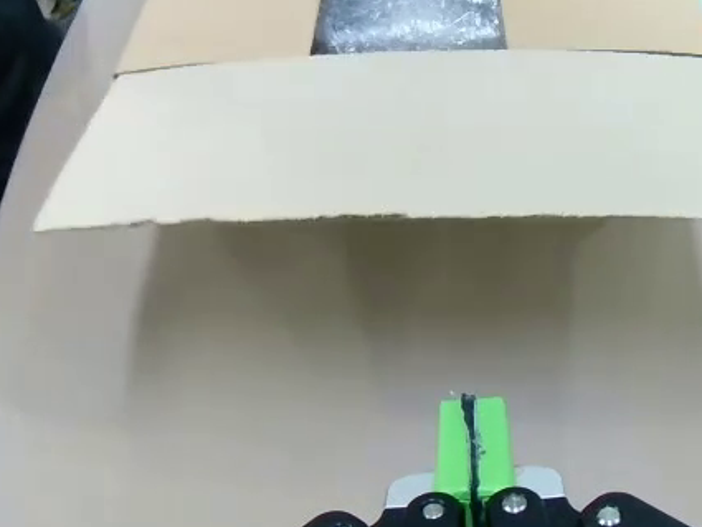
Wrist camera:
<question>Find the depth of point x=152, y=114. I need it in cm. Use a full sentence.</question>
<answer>Measured from the camera, point x=152, y=114 is 29.3 centimeters away.</answer>
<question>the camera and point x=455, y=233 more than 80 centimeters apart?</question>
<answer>no</answer>
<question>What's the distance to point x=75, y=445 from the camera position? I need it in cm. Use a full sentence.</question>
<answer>The distance from the camera to point x=75, y=445 is 34.8 centimeters.</answer>
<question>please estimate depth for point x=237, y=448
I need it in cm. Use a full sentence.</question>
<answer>Along the camera's viewing axis, point x=237, y=448 is 33.3 centimeters out.</answer>
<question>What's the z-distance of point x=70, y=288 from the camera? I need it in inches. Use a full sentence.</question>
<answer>In this image, the depth of point x=70, y=288 is roughly 15.7 inches.</answer>
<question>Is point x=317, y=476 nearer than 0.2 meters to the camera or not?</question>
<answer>no</answer>
